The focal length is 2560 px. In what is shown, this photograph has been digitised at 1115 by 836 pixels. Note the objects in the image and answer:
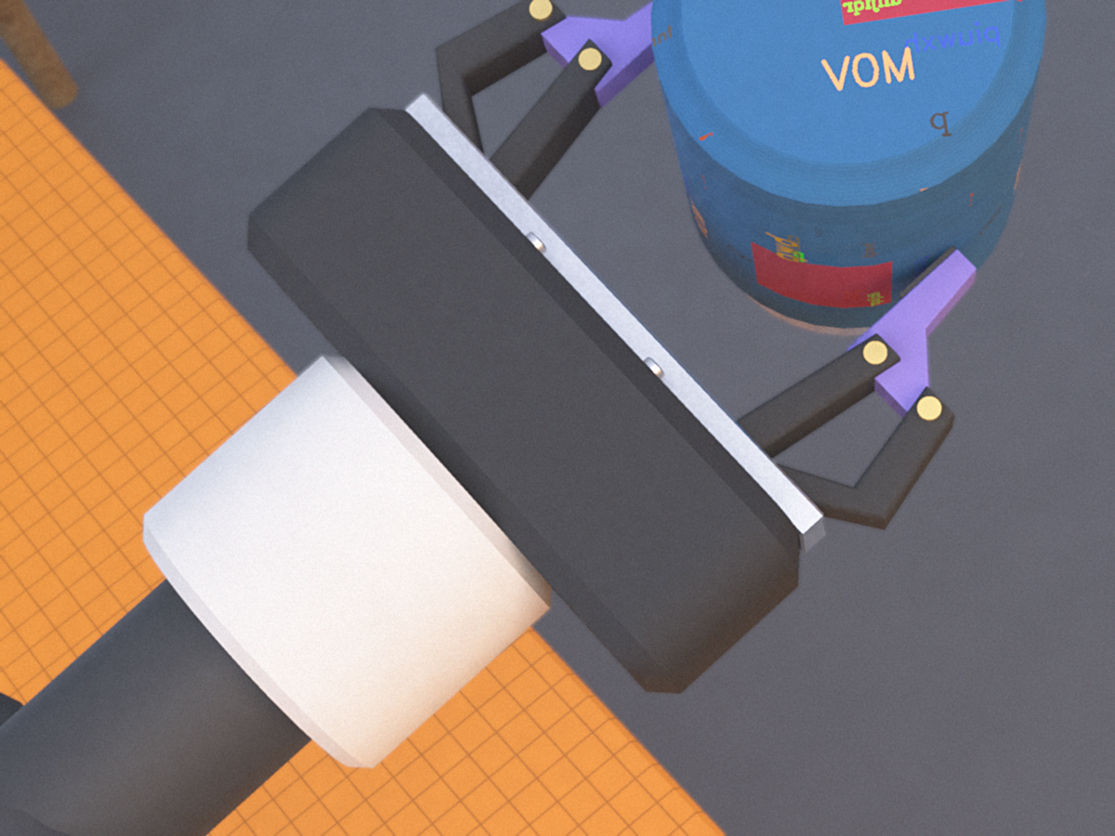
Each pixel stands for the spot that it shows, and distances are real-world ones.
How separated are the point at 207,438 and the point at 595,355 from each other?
34.5cm

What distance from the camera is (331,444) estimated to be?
0.479 m

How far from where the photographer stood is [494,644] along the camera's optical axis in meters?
0.494

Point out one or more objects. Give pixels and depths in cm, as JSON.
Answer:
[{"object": "jar", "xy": [846, 140], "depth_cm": 45.1}]

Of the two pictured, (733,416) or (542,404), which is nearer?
(542,404)

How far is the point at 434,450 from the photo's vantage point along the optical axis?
0.486m

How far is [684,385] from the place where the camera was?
494mm

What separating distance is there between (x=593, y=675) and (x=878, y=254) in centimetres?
105.1

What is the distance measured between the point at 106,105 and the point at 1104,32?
0.738 meters

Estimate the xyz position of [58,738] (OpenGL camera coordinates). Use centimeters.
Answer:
(-9.5, -6.1, -48.5)

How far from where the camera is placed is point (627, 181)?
1.738m

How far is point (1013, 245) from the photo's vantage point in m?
1.617

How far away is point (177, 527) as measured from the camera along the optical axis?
484mm

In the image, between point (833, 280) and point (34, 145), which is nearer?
point (833, 280)

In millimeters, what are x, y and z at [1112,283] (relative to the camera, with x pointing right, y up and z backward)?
(342, 83, -1580)

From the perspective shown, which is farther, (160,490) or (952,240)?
(160,490)

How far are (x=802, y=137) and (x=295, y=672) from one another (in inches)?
5.30

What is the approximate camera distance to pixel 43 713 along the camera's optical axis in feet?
1.607
